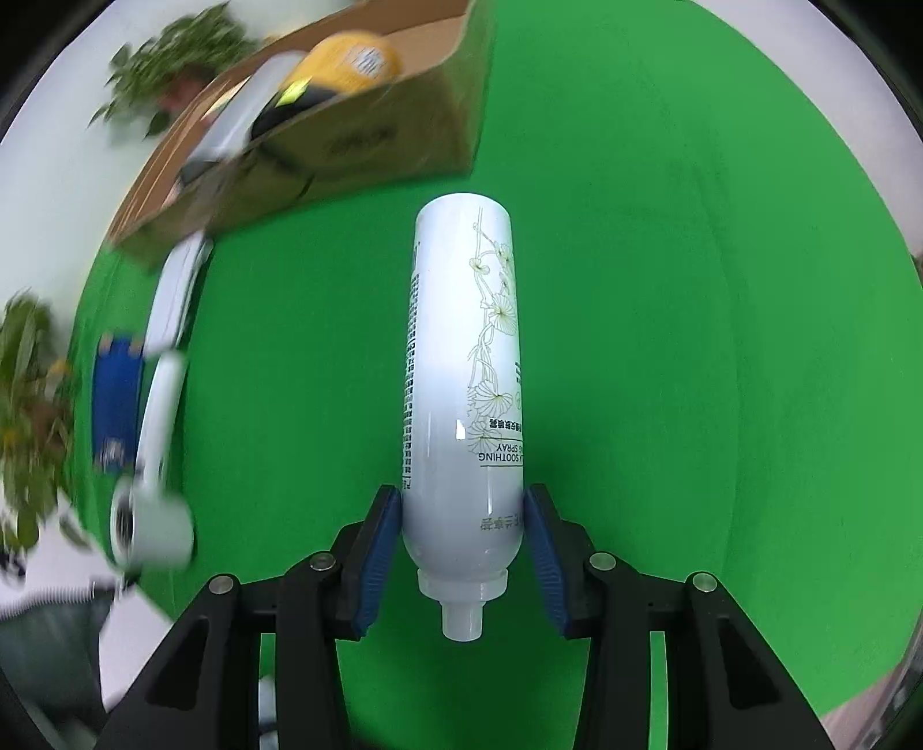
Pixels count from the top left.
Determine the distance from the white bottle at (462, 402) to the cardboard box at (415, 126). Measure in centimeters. Close to 17.1 cm.
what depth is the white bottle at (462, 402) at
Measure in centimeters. Maybe 11.6 cm.
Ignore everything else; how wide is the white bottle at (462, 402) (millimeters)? Somewhere near 41 mm.
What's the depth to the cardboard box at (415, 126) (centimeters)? Approximately 16.4 cm.
